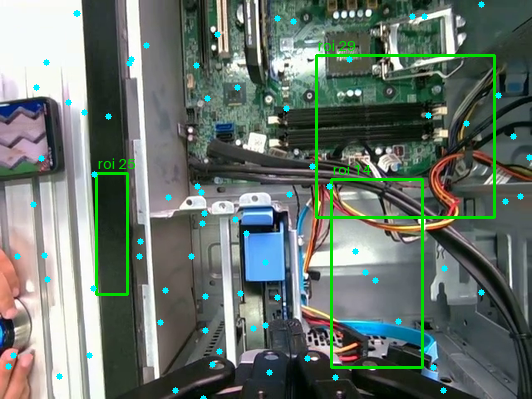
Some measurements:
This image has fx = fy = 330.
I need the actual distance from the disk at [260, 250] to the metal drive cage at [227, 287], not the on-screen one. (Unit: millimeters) Approximately 28 mm
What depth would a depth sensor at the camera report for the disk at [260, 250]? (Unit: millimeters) Approximately 179 mm
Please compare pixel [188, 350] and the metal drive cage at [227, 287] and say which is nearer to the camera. The metal drive cage at [227, 287]
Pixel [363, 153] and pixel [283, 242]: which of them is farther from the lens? Pixel [363, 153]
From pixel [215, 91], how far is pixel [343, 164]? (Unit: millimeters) Approximately 147 mm
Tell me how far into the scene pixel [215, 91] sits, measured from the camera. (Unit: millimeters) Approximately 320 mm
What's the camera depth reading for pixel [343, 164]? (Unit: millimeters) Approximately 260 mm
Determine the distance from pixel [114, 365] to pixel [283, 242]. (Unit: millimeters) Approximately 110 mm
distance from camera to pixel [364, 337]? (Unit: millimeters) Approximately 189 mm
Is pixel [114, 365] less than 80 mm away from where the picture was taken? Nope
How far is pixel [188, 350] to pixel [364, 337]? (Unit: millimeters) Approximately 151 mm
